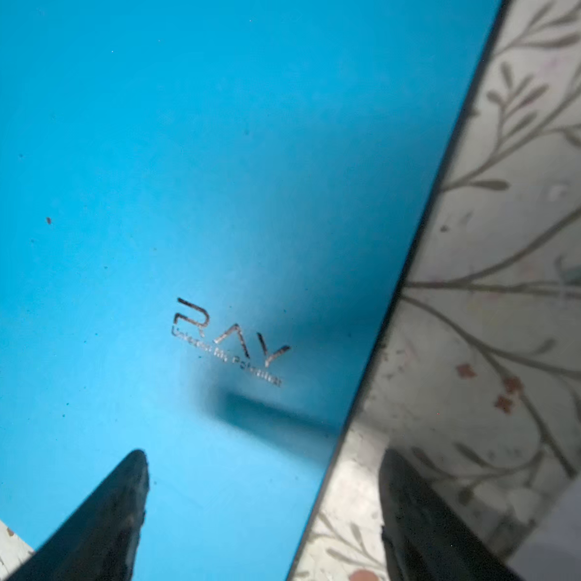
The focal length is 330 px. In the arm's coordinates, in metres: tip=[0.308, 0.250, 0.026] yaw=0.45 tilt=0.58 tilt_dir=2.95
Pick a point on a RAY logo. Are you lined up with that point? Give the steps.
RAY logo: at (229, 342)
Where the gripper would land: (278, 446)
Gap right in the image ~ -0.016 m
Gap up in the image ~ 0.031 m
Image right, in the arm's axes = (cos(yaw), sin(yaw)) = (cos(0.45), sin(0.45)) = (0.900, 0.435)
Image up, in the arm's axes = (-sin(yaw), cos(yaw)) = (-0.435, 0.900)
Move = gap right * image right + gap up * image up = -0.016 * (0.900, 0.435) + 0.031 * (-0.435, 0.900) = (-0.028, 0.021) m
Target = tip + move = (0.308, 0.250) + (-0.028, 0.021) = (0.280, 0.271) m
Distance to move = sqrt((-0.028)**2 + 0.021**2) = 0.035 m
Lined up (within 0.02 m)? 0.035 >= 0.02, so no
